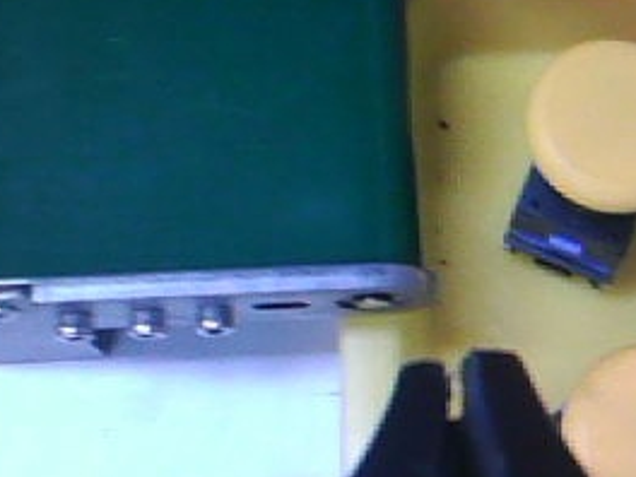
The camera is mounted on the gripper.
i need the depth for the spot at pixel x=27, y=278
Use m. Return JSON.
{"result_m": 0.249}

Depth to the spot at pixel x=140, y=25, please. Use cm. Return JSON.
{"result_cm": 26.1}

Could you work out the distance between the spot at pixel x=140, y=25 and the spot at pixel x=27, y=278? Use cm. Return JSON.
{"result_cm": 5.8}

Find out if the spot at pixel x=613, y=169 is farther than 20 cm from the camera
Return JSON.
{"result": true}

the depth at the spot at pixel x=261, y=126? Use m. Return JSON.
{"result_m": 0.254}

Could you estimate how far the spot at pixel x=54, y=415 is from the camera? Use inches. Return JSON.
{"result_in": 12.3}

